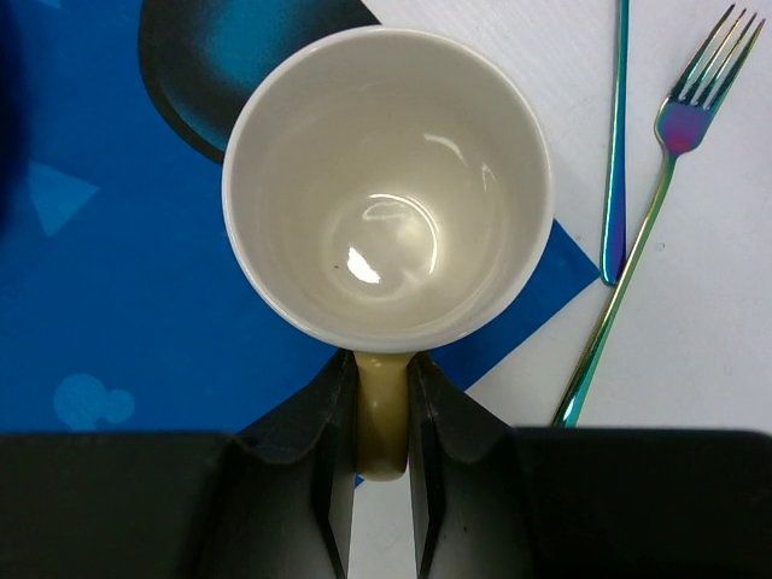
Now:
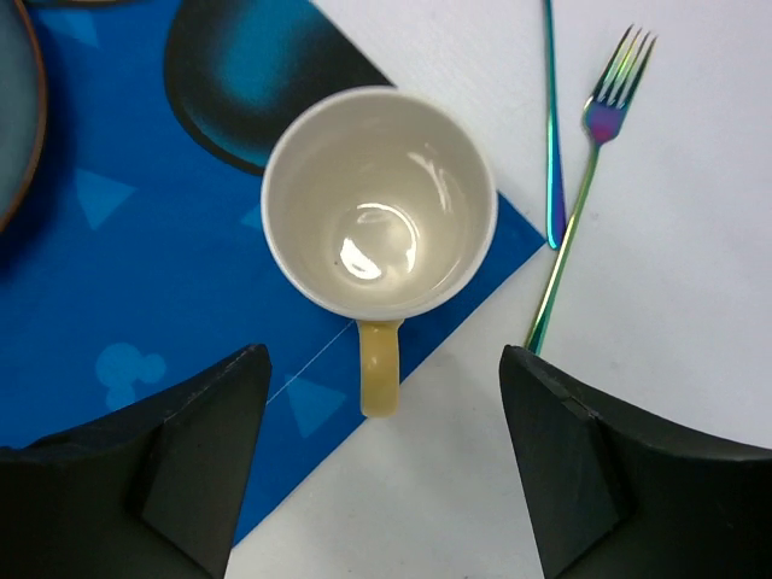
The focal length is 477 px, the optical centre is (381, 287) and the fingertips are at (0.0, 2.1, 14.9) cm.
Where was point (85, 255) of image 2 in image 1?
[40, 267]
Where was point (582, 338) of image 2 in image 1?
[637, 400]
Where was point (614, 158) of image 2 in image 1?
[692, 173]
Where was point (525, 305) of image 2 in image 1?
[569, 351]
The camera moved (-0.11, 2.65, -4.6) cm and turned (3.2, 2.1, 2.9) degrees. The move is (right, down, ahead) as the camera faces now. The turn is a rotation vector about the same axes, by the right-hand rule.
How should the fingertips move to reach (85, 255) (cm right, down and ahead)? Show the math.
Same point in image 1: (40, 267)
Lens distortion: small
With the camera's turn undone = (40, 267) rotated by (-3.2, -2.1, -2.9) degrees = (13, 312)
Parallax in x = 13 - 85 = -72 px
Pixels from centre = 13 - 381 = -368 px
Depth = (focal length * move right - pixels from centre * move ahead) / parallax = (477 * (-0.11) - (-368) * (-4.6)) / (-72) = (-52.47 - 1692.8) / (-72) = -1745.27 / (-72) = 24.2 cm
Right of the camera ~ -15.3 cm
Down from the camera ~ -1.7 cm
From the fingertips = (right, down, depth) - fingertips = (-15.3, -1.7, 24.2) - (0.0, 2.1, 14.9) = (-15.3, -3.8, 9.3) cm
Between the fingers? no
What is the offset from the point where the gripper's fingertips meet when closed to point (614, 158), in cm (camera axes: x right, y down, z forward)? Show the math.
Same point in image 1: (692, 173)
Lens distortion: small
With the camera's turn undone = (692, 173) rotated by (-3.2, -2.1, -2.9) degrees = (659, 188)
Parallax in x = 659 - 614 = 45 px
Pixels from centre = 659 - 381 = 278 px
Depth = (focal length * move right - pixels from centre * move ahead) / parallax = (477 * (-0.11) - 278 * (-4.6)) / 45 = (-52.47 - (-1278.8)) / 45 = 1226.33 / 45 = 27.3 cm
Right of the camera ~ 13.5 cm
Down from the camera ~ -7.5 cm
From the fingertips = (right, down, depth) - fingertips = (13.5, -7.5, 27.3) - (0.0, 2.1, 14.9) = (13.5, -9.6, 12.4) cm
Between the fingers? no
